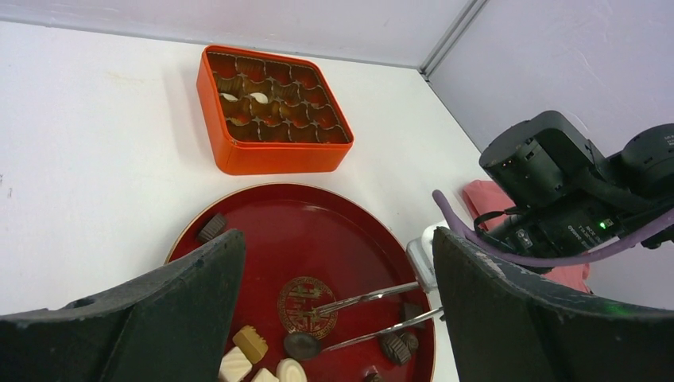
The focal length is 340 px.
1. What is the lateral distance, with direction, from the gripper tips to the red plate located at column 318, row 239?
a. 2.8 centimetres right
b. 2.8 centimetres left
b
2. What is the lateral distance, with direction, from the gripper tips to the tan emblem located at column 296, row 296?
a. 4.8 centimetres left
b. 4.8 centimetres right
a
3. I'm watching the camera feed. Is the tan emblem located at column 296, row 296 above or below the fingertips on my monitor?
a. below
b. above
a
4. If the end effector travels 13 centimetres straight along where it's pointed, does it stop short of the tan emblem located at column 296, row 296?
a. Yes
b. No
b
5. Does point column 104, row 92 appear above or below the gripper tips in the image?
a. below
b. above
b
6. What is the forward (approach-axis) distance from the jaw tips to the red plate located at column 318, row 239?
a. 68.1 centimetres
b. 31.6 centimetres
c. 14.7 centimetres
c
